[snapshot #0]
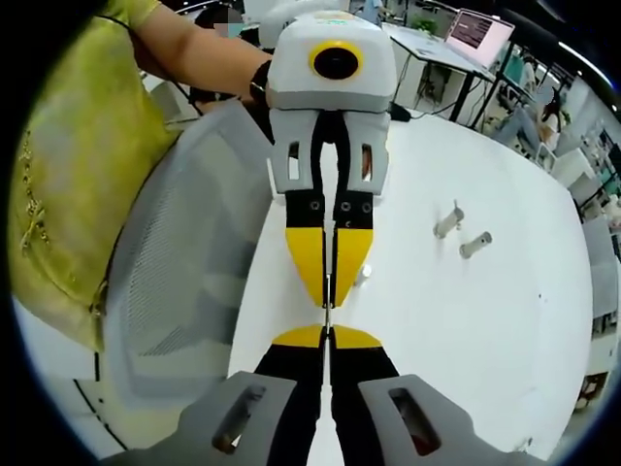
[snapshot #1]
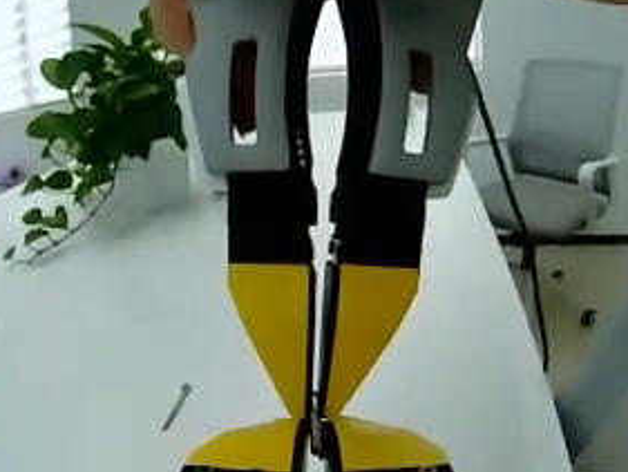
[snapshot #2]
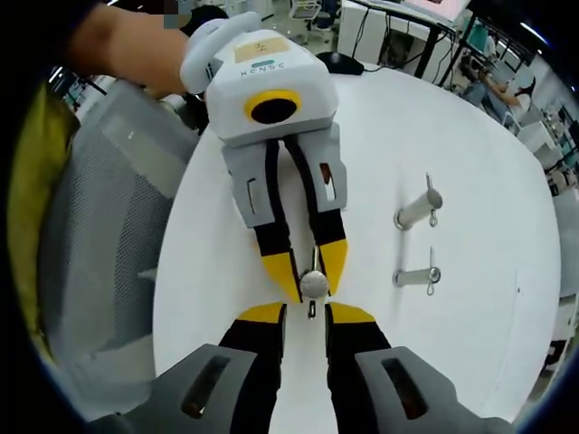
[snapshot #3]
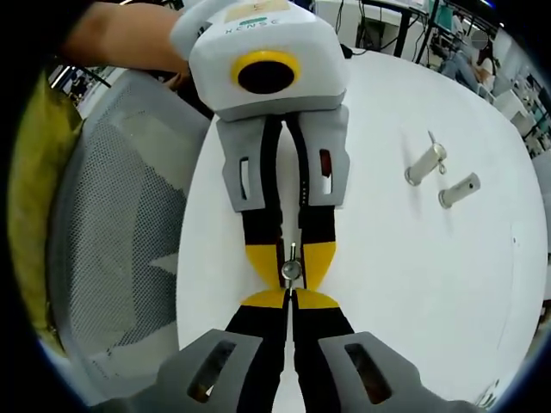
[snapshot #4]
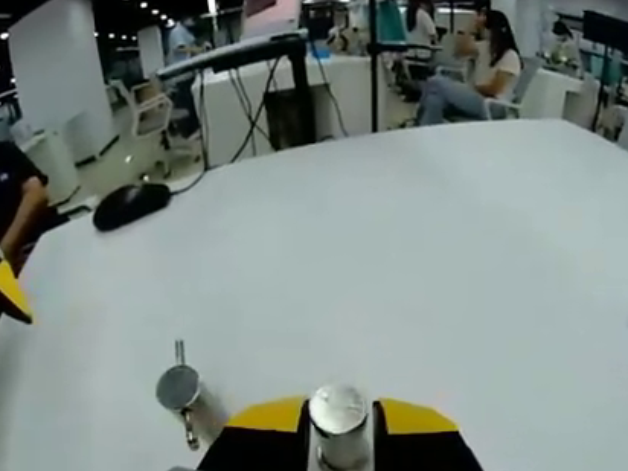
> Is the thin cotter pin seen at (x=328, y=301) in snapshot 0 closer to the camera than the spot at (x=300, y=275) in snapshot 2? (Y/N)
Y
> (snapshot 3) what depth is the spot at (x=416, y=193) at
18.0 centimetres
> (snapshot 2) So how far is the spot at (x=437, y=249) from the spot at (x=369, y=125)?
19.4 centimetres
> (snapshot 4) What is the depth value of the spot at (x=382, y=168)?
39.7 centimetres
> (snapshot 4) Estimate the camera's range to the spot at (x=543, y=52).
308.0 centimetres
